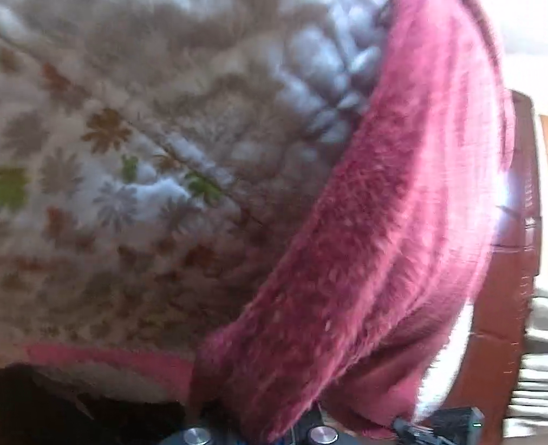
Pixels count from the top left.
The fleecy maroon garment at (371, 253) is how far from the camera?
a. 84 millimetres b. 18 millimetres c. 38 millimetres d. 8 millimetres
a. 84 millimetres
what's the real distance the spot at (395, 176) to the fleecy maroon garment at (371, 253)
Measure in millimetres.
22 millimetres
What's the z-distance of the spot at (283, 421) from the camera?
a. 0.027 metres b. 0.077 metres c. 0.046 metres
b. 0.077 metres
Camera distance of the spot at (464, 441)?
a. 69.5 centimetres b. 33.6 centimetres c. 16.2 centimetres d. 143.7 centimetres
b. 33.6 centimetres
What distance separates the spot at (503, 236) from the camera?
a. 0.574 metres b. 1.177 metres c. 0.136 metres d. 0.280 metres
b. 1.177 metres
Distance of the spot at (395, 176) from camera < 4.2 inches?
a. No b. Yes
b. Yes
